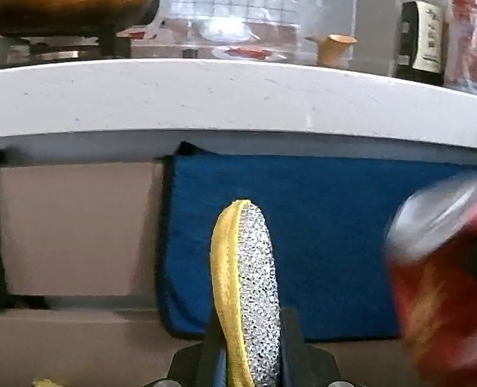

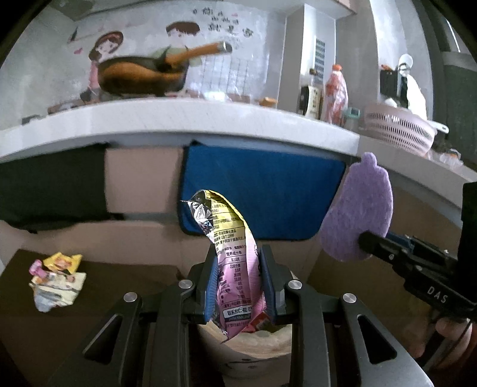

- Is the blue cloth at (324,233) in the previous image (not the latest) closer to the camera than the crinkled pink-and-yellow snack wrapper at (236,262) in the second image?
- No.
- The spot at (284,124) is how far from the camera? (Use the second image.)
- 29.7 cm.
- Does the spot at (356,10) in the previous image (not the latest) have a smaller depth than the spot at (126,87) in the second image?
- No.
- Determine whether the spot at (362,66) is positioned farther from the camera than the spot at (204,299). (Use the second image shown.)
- Yes.
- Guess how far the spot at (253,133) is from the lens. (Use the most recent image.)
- 29.3 cm.
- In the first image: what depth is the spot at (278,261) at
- 34.0 cm.
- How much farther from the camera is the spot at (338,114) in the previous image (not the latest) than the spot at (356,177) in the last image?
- 14.9 cm.
